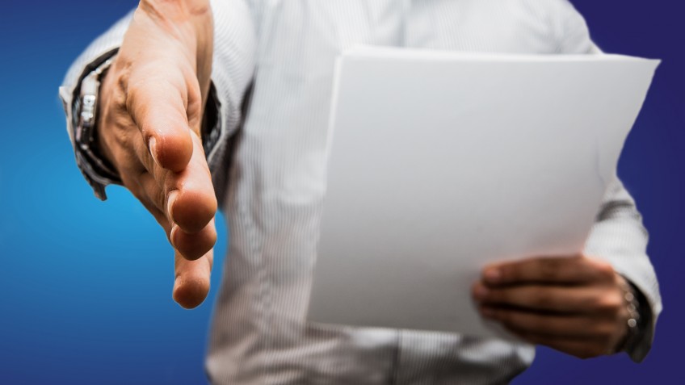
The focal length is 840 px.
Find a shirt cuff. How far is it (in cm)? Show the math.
Pixel: (94, 156)
Opposite edges: (71, 137), (221, 121)
Span in pixels = √((221 − 71)² + (137 − 121)²) = 151 px
Real span ≈ 9.2 cm
Distance from the camera = focal length × real span / span in pixels = 840 × 9.2 / 151 = 51.2 cm
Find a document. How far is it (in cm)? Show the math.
Pixel: (460, 176)
Opposite edges: (313, 285), (654, 60)
Span in pixels = √((654 − 313)² + (285 − 60)²) = 409 px
Real span ≈ 26.9 cm
Distance from the camera = focal length × real span / span in pixels = 840 × 26.9 / 409 = 55.2 cm
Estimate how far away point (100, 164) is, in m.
0.508
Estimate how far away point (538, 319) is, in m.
0.626
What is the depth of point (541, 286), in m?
0.616
